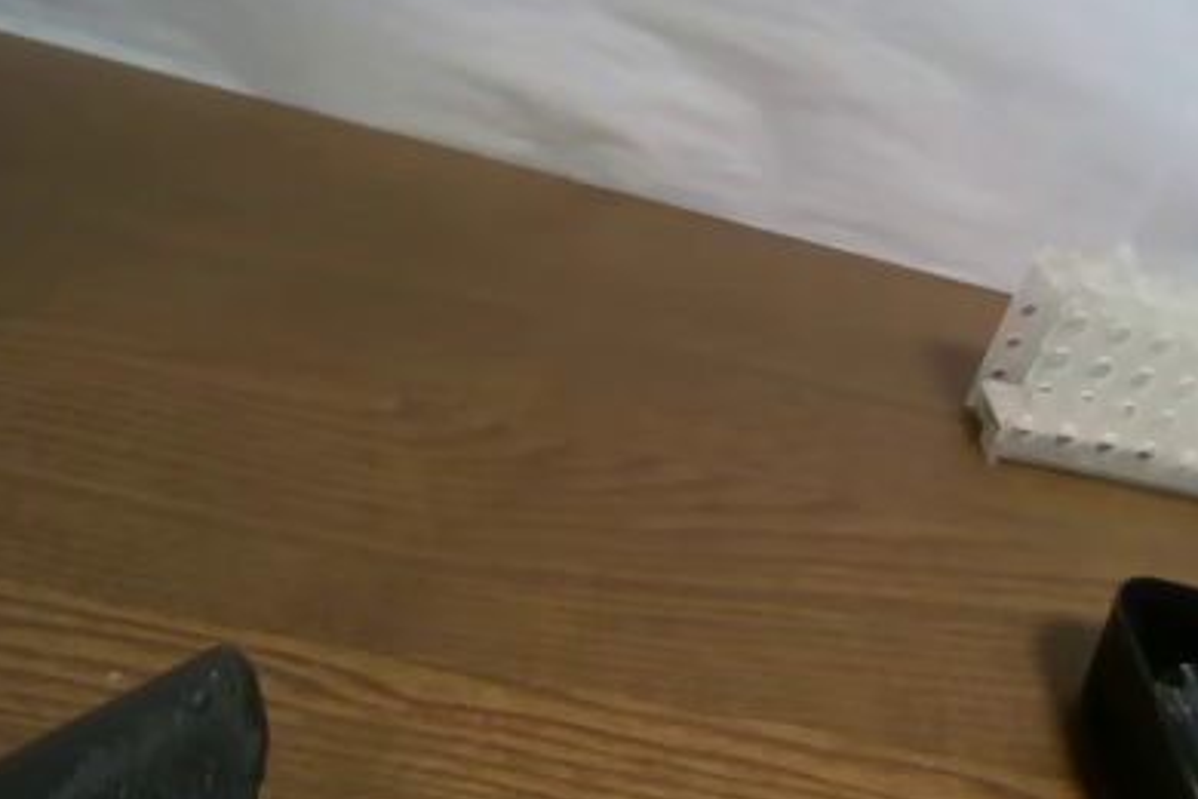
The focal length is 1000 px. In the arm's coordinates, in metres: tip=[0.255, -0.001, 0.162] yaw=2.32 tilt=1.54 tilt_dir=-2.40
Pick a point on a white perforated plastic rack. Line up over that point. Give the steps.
White perforated plastic rack: at (1153, 385)
Spot straight below the gripper: below the picture
Offset right in the picture ~ 0.210 m
Offset up in the picture ~ 0.348 m
Picture right, in the arm's axes = (cos(yaw), sin(yaw)) = (cos(2.32), sin(2.32)) = (-0.681, 0.732)
Picture up, in the arm's axes = (-sin(yaw), cos(yaw)) = (-0.732, -0.681)
Move = offset right * picture right + offset up * picture up = 0.210 * (-0.681, 0.732) + 0.348 * (-0.732, -0.681) = (-0.398, -0.083) m
New position = tip + move = (0.255, -0.001) + (-0.398, -0.083) = (-0.143, -0.084) m
Length of the move = sqrt((-0.398)**2 + (-0.083)**2) = 0.407 m
Lined up to begin with (within 0.02 m)? 0.407 >= 0.02, so no
